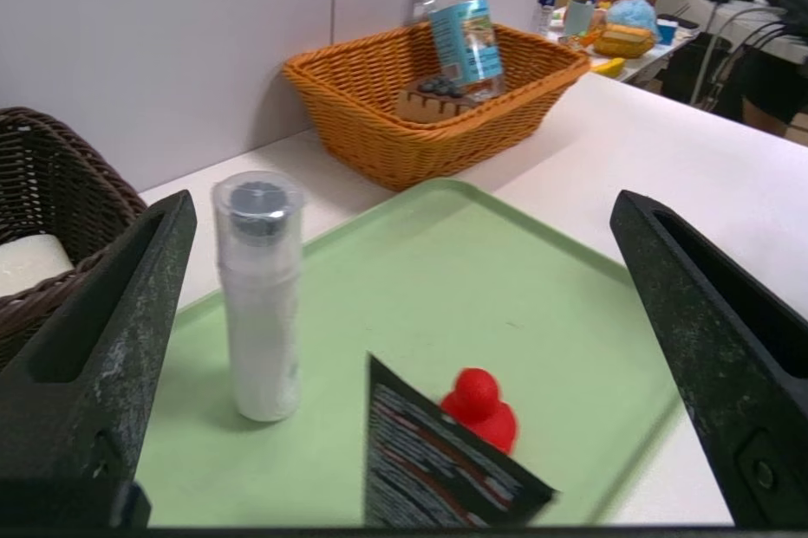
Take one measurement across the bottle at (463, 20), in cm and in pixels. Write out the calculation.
Real span ≈ 5.8 cm
Endpoints: (432, 28), (489, 15)
Span in pixels = √((489 - 432)² + (28 - 15)²) = 58 px
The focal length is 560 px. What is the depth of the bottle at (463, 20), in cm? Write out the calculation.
Distance from the camera = focal length × real span / span in pixels = 560 × 5.8 / 58 = 56.0 cm
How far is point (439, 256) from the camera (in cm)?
44.4
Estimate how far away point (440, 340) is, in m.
0.377
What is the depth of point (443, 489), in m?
0.197
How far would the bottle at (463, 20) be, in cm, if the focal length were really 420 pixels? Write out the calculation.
Distance from the camera = focal length × real span / span in pixels = 420 × 5.8 / 58 = 42.0 cm
